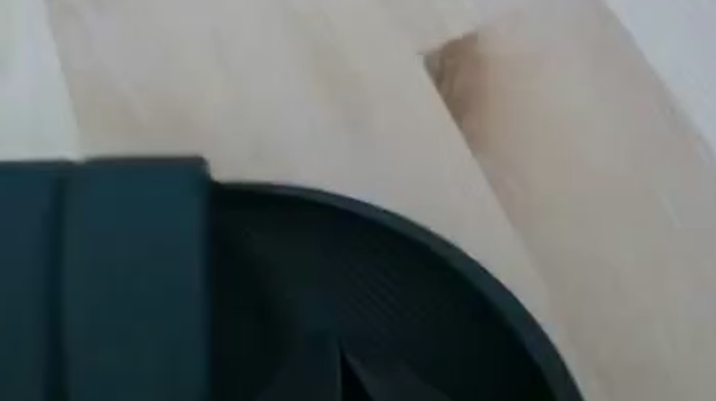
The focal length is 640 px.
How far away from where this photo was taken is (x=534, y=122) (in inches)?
5.77

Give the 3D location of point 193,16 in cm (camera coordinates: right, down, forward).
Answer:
(-4.4, -4.9, 16.8)

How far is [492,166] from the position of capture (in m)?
0.144

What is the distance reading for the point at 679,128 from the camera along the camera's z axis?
14.3 centimetres

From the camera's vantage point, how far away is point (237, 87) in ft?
0.520

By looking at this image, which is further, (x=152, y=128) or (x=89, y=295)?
(x=152, y=128)

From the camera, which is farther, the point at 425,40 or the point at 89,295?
the point at 425,40

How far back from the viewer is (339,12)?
0.162m

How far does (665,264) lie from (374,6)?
0.088 metres

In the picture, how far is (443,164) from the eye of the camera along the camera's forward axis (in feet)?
0.476

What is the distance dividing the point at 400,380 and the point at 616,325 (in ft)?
0.209

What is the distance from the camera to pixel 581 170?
14.2cm

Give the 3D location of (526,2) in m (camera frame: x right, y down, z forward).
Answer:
(0.038, -0.046, 0.158)

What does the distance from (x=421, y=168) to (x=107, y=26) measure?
0.313 ft

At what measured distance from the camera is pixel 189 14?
0.168 m

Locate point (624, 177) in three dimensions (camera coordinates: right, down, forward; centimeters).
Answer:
(5.5, -0.4, 14.0)

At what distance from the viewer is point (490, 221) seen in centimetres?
13.9

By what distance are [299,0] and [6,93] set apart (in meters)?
0.084

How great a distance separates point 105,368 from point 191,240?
0.032m
